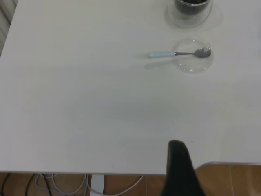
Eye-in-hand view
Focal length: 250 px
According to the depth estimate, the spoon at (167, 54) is 55.1 centimetres from the camera.
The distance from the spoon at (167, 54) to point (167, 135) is 18.5 centimetres.
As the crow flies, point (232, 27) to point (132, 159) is 38.2 centimetres.
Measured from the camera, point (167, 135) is 48.0 centimetres away.
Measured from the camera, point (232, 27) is 58.5 centimetres away.
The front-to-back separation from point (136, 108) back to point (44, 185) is 70.0 centimetres.
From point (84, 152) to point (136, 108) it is 13.3 centimetres.
